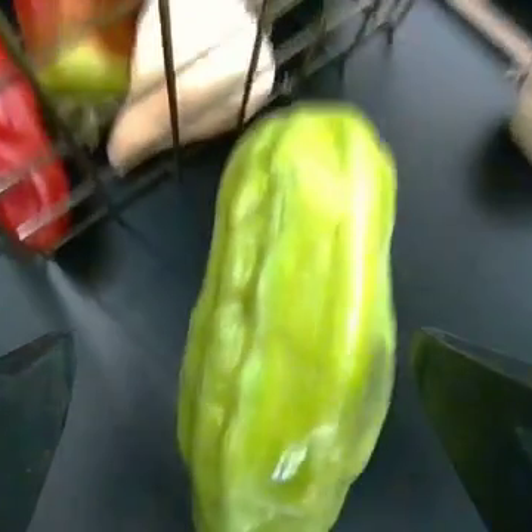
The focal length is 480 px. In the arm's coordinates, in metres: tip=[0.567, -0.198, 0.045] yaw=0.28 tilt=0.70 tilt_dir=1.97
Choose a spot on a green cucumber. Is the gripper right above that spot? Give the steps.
Green cucumber: at (293, 316)
Where the gripper would land: (251, 348)
Gap right in the image ≈ 0.009 m
Gap up in the image ≈ 0.006 m
Image right, in the arm's axes = (cos(yaw), sin(yaw)) = (cos(0.28), sin(0.28)) = (0.961, 0.276)
Image up, in the arm's axes = (-sin(yaw), cos(yaw)) = (-0.276, 0.961)
Move = gap right * image right + gap up * image up = 0.009 * (0.961, 0.276) + 0.006 * (-0.276, 0.961) = (0.007, 0.008) m
Goal = tip + move = (0.567, -0.198) + (0.007, 0.008) = (0.574, -0.190) m
Length of the move = sqrt(0.007^2 + 0.008^2) = 0.011 m
Lined up (within 0.02 m)? 0.011 < 0.02, so yes
